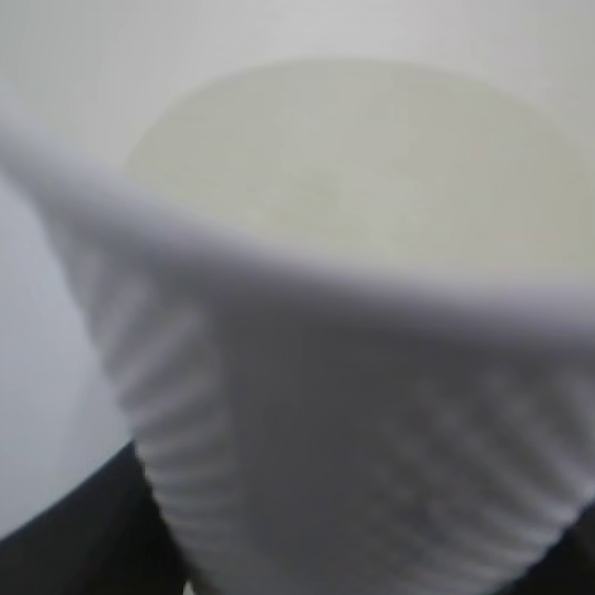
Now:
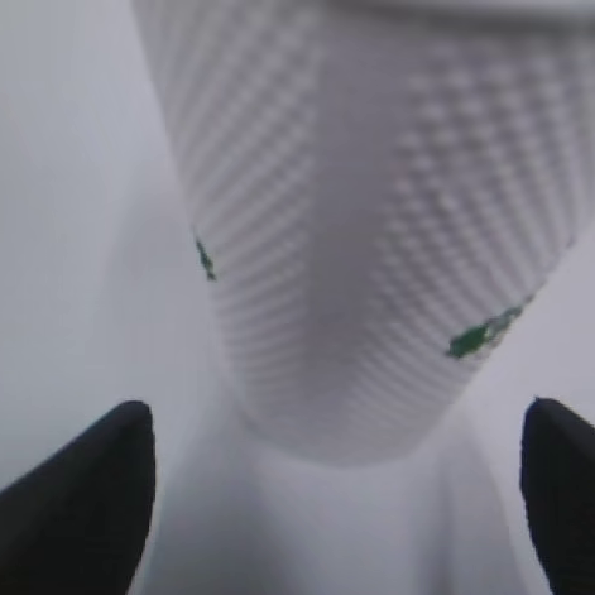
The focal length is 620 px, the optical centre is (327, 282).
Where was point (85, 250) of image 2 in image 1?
[42, 431]
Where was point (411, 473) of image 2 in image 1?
out of view
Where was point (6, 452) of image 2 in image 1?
out of view
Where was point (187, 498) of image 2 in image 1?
out of view
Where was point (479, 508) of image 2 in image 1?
out of view
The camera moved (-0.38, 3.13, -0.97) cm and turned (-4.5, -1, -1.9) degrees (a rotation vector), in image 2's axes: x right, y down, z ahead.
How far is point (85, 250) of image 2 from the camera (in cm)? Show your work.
Match in image 1: (42, 431)
Lens distortion: small
Corrected for the turn = (42, 431) rotated by (4.5, 1, 1.9) degrees = (55, 370)
Shift in y = 370 − 250 = 120 px
Pixels from centre = 370 − 282 = 88 px
Depth = (focal length × move down − pixels from centre × move ahead) ÷ shift = (620 × 3.13 − 88 × (-0.97)) ÷ 120 = (1940.6 − (-85.36)) ÷ 120 = 2025.96 ÷ 120 = 16.9 cm
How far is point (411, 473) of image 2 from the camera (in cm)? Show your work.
Match in image 1: out of view, so can't triangulate
Depth by eye ≈ 13.5 cm
